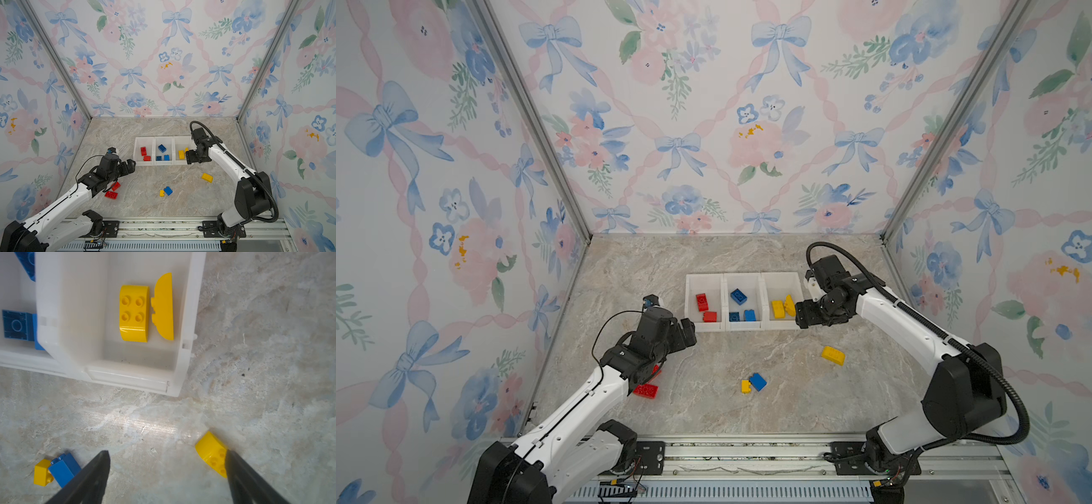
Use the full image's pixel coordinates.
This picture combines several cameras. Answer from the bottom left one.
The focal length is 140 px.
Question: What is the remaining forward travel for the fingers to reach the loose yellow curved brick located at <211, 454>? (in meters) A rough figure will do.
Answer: 0.07 meters

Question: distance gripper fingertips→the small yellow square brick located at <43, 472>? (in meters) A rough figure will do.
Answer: 0.25 meters

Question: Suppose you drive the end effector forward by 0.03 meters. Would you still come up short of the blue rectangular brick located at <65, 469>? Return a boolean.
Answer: True

